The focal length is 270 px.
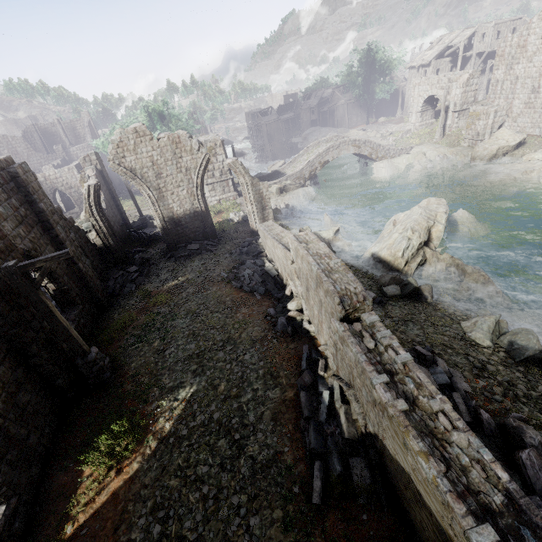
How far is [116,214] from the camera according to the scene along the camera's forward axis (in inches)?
920

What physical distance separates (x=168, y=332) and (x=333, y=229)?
1321cm

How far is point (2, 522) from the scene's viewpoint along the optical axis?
5.60 meters

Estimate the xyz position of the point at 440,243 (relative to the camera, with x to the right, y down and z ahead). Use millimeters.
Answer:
(11591, -1879, 18500)

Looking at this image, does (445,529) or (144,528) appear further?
(144,528)

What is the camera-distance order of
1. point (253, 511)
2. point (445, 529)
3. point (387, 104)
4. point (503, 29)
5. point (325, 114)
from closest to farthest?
point (445, 529), point (253, 511), point (503, 29), point (387, 104), point (325, 114)

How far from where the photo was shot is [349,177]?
3531 cm

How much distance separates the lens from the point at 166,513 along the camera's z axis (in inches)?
225

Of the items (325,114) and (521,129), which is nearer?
(521,129)

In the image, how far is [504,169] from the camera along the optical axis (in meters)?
23.4

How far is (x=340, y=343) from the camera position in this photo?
5910 millimetres

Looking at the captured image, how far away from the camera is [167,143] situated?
15.3m

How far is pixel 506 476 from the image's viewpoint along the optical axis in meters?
3.36

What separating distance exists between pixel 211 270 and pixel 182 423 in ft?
29.1

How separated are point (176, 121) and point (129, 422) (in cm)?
5505

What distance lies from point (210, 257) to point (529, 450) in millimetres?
15106

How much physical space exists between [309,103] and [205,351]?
77.5 meters

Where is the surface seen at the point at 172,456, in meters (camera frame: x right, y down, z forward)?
(-2.45, 4.59, 6.72)

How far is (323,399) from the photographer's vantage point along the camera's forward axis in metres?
6.57

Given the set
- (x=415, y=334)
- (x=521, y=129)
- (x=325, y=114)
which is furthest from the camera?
(x=325, y=114)

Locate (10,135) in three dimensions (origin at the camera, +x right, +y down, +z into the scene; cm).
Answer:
(-4153, -2154, 4322)

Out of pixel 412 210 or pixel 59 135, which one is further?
pixel 59 135

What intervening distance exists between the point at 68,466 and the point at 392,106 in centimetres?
7231
